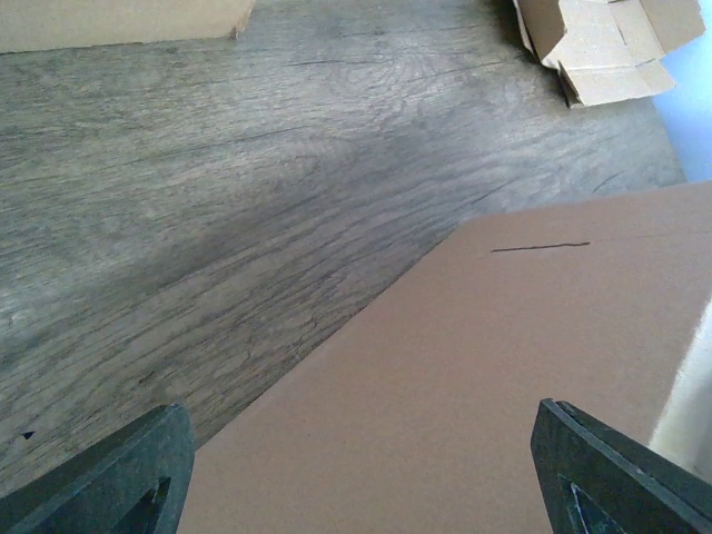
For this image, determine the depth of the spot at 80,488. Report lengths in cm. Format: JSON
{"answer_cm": 6.0}
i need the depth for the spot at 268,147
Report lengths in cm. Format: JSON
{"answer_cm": 27.7}
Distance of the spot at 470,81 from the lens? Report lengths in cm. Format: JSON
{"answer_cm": 39.5}
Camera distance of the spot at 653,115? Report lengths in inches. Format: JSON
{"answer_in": 23.0}
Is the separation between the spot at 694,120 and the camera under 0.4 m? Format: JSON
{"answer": false}
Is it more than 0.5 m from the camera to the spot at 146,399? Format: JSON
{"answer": false}
